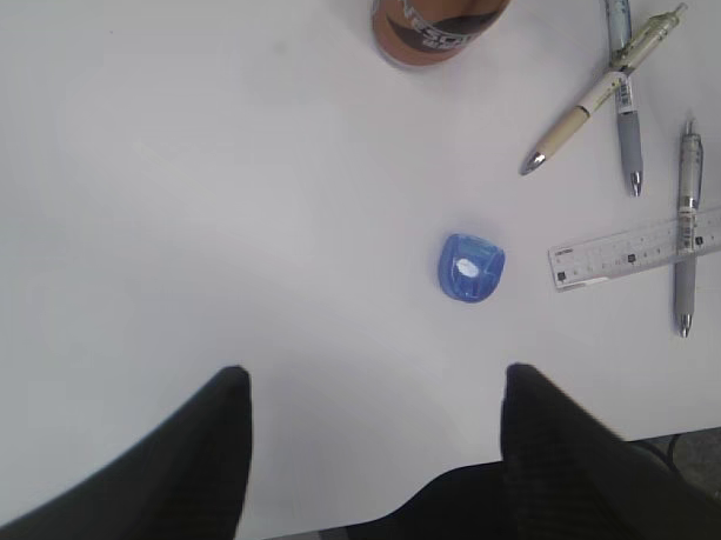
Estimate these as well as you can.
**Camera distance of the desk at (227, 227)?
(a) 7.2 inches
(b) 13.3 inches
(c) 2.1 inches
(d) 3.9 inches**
b

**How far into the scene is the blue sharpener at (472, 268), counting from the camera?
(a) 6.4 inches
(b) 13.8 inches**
b

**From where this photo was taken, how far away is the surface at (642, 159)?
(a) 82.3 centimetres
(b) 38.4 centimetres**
b

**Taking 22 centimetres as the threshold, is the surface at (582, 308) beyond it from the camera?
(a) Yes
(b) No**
a

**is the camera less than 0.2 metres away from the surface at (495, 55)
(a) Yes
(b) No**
b

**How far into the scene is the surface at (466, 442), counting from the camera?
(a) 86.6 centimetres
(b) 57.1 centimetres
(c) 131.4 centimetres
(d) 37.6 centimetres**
d

